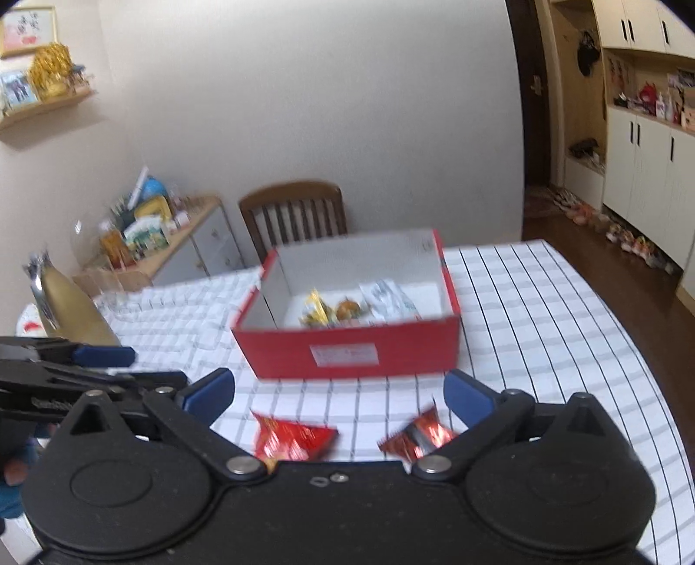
Tell me which of pixel x=568, y=164 and pixel x=351, y=207 sits nearer to the lens.
1. pixel x=568, y=164 2. pixel x=351, y=207
2
Tell me which of pixel x=560, y=110 and pixel x=312, y=322 sits nearer to the lens.
1. pixel x=312, y=322 2. pixel x=560, y=110
1
Tell me which of pixel x=201, y=317 and pixel x=128, y=492 sits nearer to the lens.
1. pixel x=128, y=492 2. pixel x=201, y=317
1
How far does pixel x=560, y=110 sit from pixel x=555, y=310?
1. 1335.1 centimeters 2. 468.1 centimeters 3. 790.5 centimeters 4. 277.2 centimeters
4
